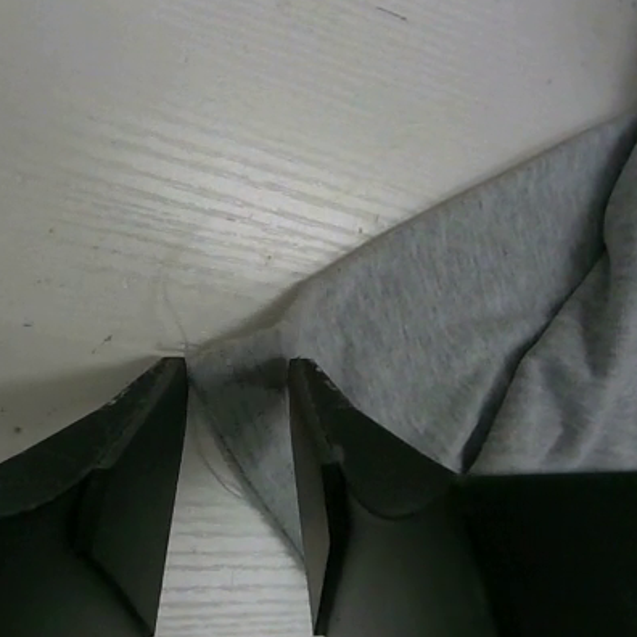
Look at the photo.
TCP lateral offset to the grey cloth located at (575,317): Right by 0.108 metres
the grey cloth located at (575,317) offset from the jaw tips along pointing direction: 0.041 metres
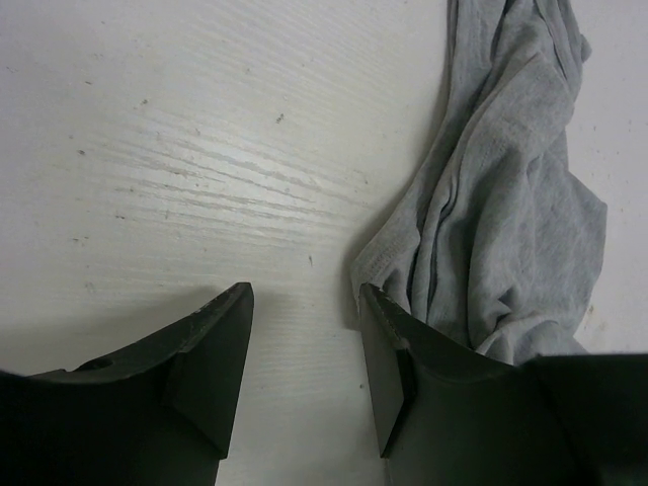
TCP lateral offset to the grey cloth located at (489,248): Right by 0.100 metres
the grey cloth offset from the jaw tips along pointing direction: 0.055 metres
